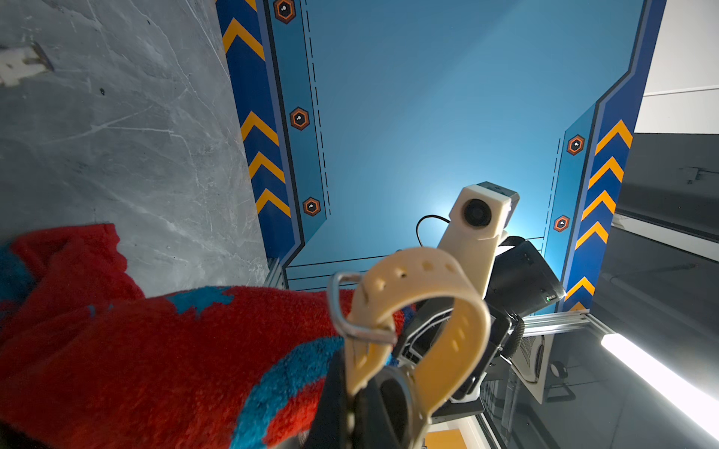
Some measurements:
The point at 182,143 or the point at 491,262: which one is nearer the camera?
A: the point at 491,262 B: the point at 182,143
-> A
The point at 165,262 or the point at 381,25: which one is nearer the camera?
A: the point at 165,262 B: the point at 381,25
-> A
The point at 348,361 or the point at 449,118: which one is nearer the camera?
A: the point at 348,361 B: the point at 449,118
-> A
Estimate, in the real 3D scene, the distance from the point at 348,361 to the point at 449,118.
A: 50.4 in B: 24.8 in C: 102.6 in
-> B
What's the camera depth reading for the point at 570,58?
A: 22.2 in B: 48.0 in
-> A
